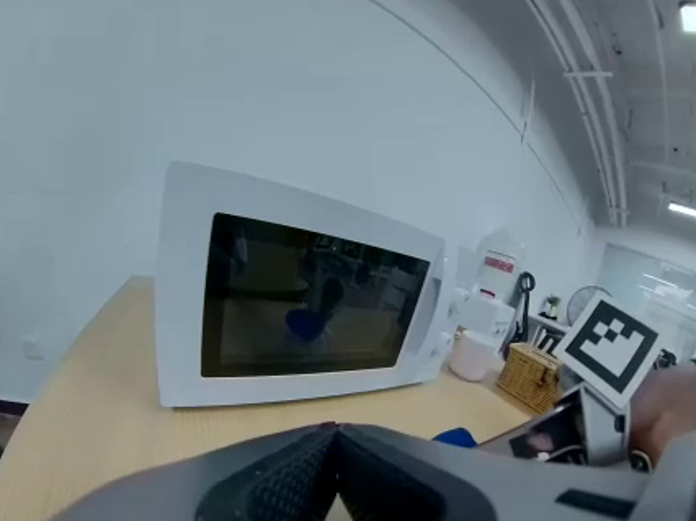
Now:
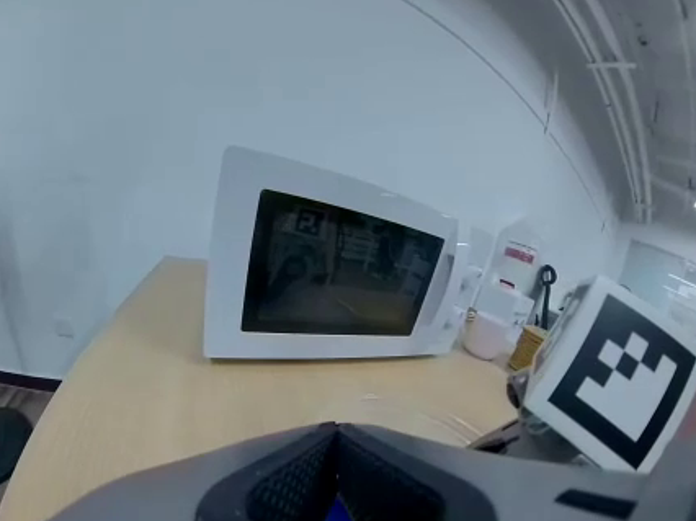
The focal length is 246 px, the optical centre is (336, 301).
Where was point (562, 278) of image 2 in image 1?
[541, 284]
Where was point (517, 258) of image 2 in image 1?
[496, 268]
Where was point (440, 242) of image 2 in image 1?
[424, 265]
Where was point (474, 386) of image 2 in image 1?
[465, 409]
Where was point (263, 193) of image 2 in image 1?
[216, 217]
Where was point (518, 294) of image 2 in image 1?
[499, 303]
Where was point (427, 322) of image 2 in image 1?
[413, 351]
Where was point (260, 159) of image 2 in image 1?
[214, 176]
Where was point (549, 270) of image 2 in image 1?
[528, 277]
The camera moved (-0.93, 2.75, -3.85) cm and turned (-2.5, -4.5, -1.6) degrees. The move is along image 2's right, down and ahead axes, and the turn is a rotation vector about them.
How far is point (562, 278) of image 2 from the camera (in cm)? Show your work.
Same point in image 1: (541, 284)
Lens distortion: too large to triangulate
Depth ≈ 214.4 cm
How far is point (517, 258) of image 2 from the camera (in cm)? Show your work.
Same point in image 1: (496, 268)
Lens distortion: too large to triangulate
Depth ≈ 139.9 cm
